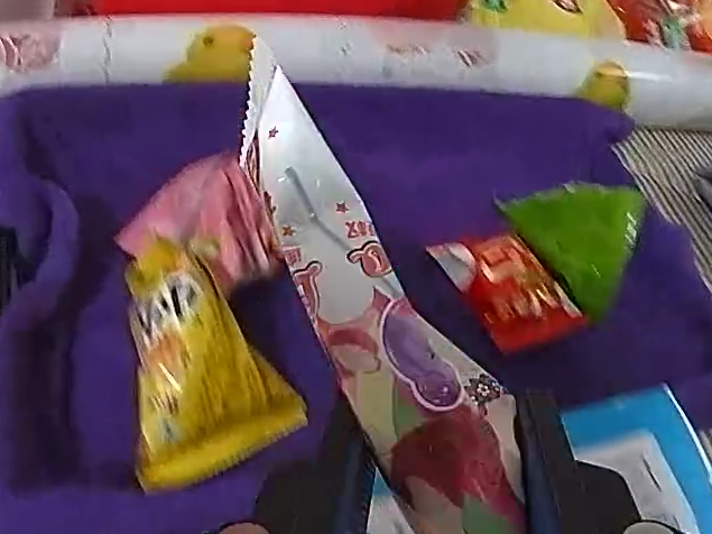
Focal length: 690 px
> If a hook dragged the pink wrapper horizontally until it reached the nearer side edge of the picture, would it move right or left?
Left.
> Which direction, left or right as seen in the image, should the yellow packet at (202, 365) be nudged to get it closer to the green triangular packet at (583, 241)?
Right.
> In the camera's view, should the gripper head right or left to get from the small red packet at (510, 292) to the yellow packet at (202, 365)?
Left.
> Moving straight from the camera at a steady speed, which of the green triangular packet at (583, 241) or the yellow packet at (202, 365) would be reached later?
The green triangular packet.
> With the camera held level facing north, which way from centre lies the small red packet at (510, 292), west or east?
East.
> Is it correct to say that the yellow packet at (202, 365) sits farther from the camera than the small red packet at (510, 292)?
No.
